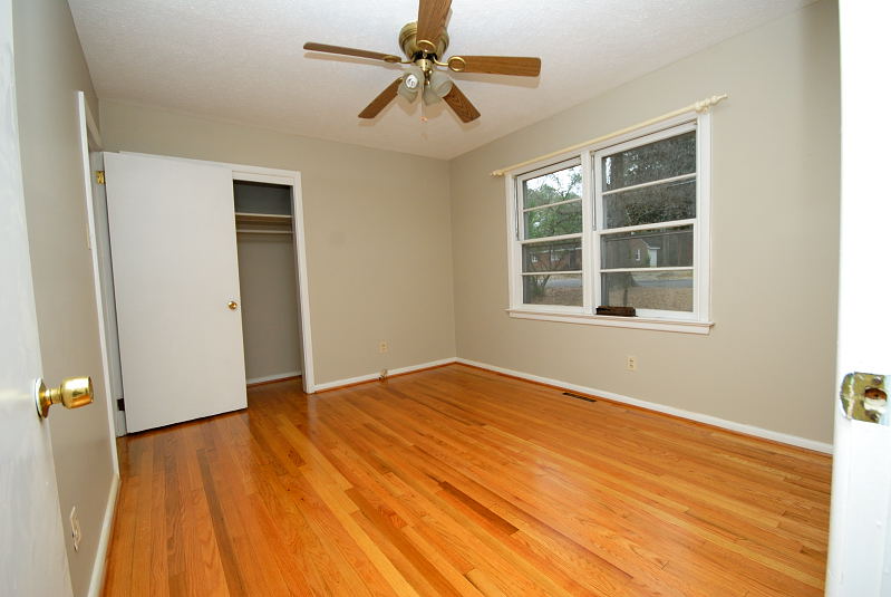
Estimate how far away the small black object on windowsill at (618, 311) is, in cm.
321.1
